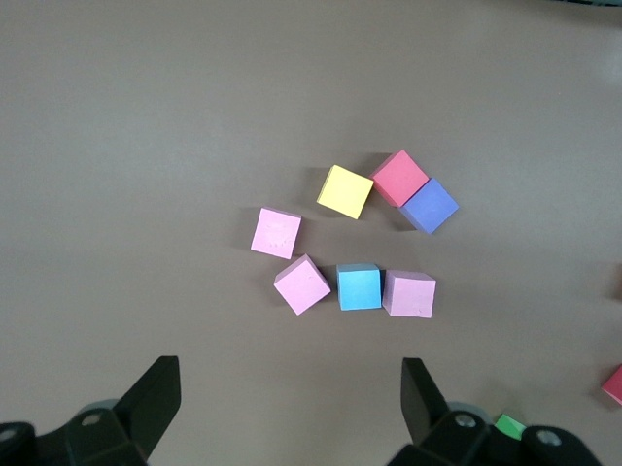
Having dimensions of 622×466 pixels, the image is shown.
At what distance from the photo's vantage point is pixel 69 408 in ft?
2.070

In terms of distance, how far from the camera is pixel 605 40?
596mm

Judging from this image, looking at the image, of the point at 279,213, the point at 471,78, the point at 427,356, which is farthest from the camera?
the point at 427,356

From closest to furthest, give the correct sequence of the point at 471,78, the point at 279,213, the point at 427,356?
1. the point at 279,213
2. the point at 471,78
3. the point at 427,356

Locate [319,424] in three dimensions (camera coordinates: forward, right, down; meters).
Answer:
(0.653, 0.009, 0.327)

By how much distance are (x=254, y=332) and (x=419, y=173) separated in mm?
366

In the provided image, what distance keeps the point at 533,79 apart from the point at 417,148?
21.5cm

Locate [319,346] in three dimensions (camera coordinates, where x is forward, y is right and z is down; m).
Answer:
(0.636, 0.009, 0.184)

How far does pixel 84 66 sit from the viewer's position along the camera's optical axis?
0.569 m

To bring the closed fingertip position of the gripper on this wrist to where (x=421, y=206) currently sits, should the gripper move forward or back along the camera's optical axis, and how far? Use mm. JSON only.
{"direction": "forward", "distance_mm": 390}

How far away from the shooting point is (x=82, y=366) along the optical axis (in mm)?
623

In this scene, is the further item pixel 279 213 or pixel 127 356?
pixel 127 356

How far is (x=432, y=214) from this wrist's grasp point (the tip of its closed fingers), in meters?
0.445

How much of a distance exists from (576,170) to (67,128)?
2.690 ft

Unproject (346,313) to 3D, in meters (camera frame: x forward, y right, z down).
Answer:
(0.631, 0.054, 0.127)

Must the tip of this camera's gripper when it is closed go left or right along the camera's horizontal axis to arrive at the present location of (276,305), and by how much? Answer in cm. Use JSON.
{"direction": "left", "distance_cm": 5.2}

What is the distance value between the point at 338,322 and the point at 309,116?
0.339m

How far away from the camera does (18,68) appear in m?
0.565

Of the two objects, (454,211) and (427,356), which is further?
(427,356)

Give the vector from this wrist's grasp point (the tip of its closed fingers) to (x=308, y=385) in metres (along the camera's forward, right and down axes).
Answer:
(0.479, 0.001, 0.193)

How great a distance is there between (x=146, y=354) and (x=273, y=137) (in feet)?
1.366

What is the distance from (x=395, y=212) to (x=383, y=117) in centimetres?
15.1

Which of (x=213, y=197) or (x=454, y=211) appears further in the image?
(x=213, y=197)

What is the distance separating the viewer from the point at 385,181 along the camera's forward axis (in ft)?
1.796

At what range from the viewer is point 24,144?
578mm

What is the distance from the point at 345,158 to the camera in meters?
0.601

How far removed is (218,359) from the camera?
0.631 metres
